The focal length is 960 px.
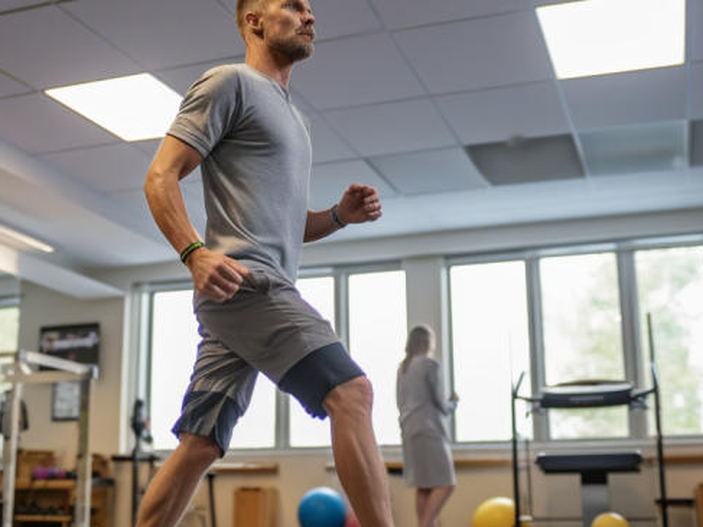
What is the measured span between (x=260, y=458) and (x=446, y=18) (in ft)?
16.9

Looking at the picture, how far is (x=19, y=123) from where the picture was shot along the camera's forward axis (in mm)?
6028

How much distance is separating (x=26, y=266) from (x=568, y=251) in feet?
15.8

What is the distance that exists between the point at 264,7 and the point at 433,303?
272 inches

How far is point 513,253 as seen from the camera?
8.77 meters

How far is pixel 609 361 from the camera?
27.4 ft

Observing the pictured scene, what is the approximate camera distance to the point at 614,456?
234 inches

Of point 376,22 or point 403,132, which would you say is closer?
point 376,22

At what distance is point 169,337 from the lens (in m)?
9.63

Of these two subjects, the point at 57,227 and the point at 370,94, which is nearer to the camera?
the point at 370,94

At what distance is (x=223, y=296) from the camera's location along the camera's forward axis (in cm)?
155

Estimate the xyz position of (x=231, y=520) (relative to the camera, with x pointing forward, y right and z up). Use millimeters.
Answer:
(8644, -1095, -2350)

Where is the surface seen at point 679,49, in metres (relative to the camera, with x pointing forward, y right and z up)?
(5.38, 1.75, 1.14)

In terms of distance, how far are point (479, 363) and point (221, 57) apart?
171 inches

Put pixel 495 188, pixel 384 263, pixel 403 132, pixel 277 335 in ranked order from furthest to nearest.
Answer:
pixel 384 263 → pixel 495 188 → pixel 403 132 → pixel 277 335

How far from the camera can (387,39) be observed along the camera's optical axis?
5.13 meters

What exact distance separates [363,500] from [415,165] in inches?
218

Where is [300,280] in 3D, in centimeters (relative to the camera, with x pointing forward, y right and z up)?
(941, -50, -17)

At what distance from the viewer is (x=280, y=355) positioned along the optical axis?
5.39 feet

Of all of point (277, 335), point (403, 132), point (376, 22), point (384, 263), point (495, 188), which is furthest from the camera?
point (384, 263)

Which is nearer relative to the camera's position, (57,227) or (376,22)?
(376,22)

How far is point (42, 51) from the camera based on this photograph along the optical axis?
510 centimetres

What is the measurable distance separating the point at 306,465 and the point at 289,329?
7237mm
